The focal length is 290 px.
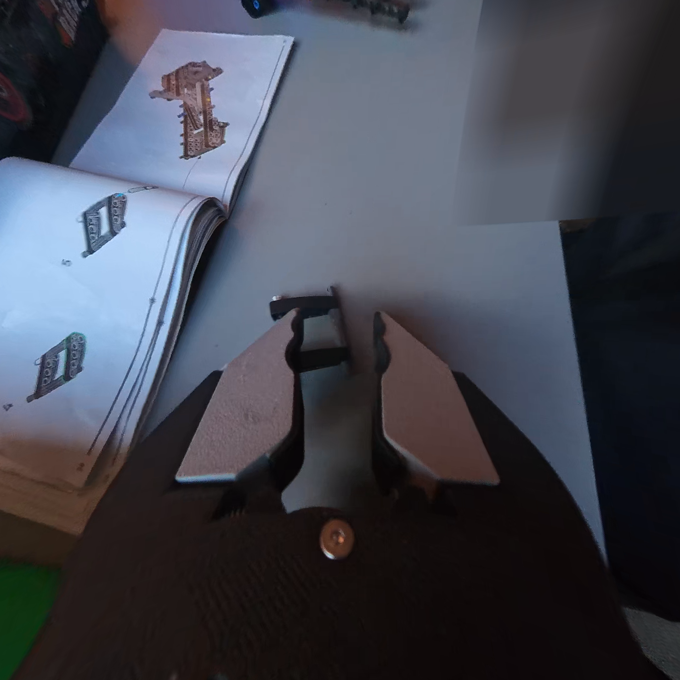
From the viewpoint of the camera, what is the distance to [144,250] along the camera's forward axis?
0.16m

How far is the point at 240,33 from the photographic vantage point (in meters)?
0.26

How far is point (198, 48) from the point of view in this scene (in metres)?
0.25

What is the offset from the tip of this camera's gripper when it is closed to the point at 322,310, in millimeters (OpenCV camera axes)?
(-10, -2, 13)

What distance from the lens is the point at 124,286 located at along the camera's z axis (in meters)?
0.16

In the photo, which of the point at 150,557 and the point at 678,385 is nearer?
the point at 150,557

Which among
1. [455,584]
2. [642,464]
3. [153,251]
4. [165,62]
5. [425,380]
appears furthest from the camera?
[165,62]

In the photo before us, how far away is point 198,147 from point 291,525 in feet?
0.85

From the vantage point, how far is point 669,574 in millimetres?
194

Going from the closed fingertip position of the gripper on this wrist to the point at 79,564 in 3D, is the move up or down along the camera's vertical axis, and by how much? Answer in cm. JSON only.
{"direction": "down", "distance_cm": 5.4}

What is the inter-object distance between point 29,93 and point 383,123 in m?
0.25

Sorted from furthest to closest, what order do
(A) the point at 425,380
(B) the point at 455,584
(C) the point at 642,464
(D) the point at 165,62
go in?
(D) the point at 165,62 → (C) the point at 642,464 → (A) the point at 425,380 → (B) the point at 455,584

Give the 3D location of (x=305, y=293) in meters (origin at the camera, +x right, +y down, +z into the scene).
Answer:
(-0.021, -0.029, 0.178)

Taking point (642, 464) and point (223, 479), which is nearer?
point (223, 479)

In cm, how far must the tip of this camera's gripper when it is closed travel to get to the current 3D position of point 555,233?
15.6

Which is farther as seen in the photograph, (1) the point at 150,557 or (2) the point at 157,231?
(2) the point at 157,231

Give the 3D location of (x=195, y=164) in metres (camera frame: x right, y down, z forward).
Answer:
(-0.105, -0.127, 0.206)

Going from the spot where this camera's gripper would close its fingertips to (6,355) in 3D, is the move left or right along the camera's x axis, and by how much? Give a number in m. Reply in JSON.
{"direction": "left", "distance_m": 0.190}

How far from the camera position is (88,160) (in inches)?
8.28

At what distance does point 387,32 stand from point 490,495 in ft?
1.21

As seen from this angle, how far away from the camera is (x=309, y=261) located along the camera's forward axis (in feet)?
0.61

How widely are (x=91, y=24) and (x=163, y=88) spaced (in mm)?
92

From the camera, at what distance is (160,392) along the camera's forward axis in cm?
16.0

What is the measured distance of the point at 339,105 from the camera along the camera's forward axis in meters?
0.23

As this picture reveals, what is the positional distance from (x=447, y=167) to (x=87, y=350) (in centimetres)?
26.1

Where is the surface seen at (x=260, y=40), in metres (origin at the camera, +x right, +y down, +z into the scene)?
(-0.071, -0.266, 0.254)

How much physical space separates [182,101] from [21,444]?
0.27 metres
